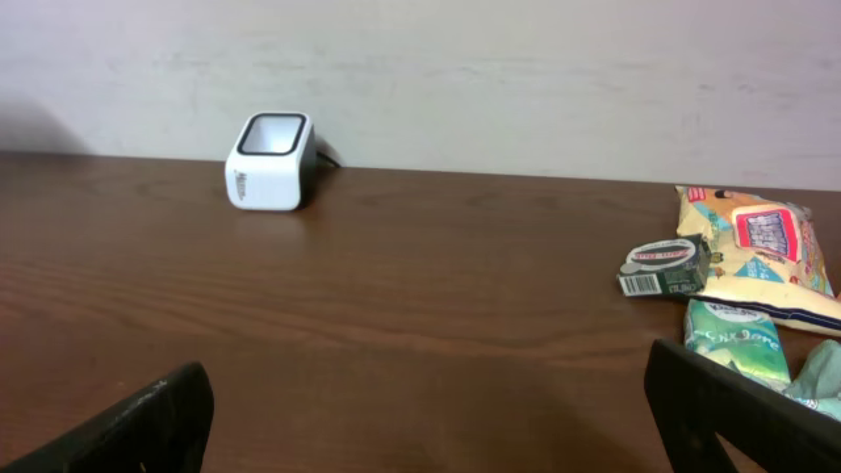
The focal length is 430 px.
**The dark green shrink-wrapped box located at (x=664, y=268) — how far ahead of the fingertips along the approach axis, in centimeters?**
The dark green shrink-wrapped box located at (x=664, y=268) is 23.3 cm ahead.

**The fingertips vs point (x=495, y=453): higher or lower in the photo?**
The fingertips are higher in the photo.

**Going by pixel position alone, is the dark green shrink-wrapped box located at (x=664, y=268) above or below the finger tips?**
The dark green shrink-wrapped box located at (x=664, y=268) appears above the finger tips in the photo.

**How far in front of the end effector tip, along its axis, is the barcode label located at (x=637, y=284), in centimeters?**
Something like 24.2 cm.

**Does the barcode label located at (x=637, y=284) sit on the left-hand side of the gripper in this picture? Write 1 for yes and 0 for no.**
0

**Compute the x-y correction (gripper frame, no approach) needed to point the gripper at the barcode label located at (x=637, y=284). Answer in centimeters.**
To line the gripper up with the barcode label located at (x=637, y=284) in its own frame, it should move 18.7 cm to the right and 11.8 cm down.

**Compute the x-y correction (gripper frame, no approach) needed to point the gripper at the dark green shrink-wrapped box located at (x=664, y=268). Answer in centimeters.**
In the gripper's own frame, pointing the fingers straight at the dark green shrink-wrapped box located at (x=664, y=268) calls for a shift of 20.0 cm to the right and 9.8 cm down.

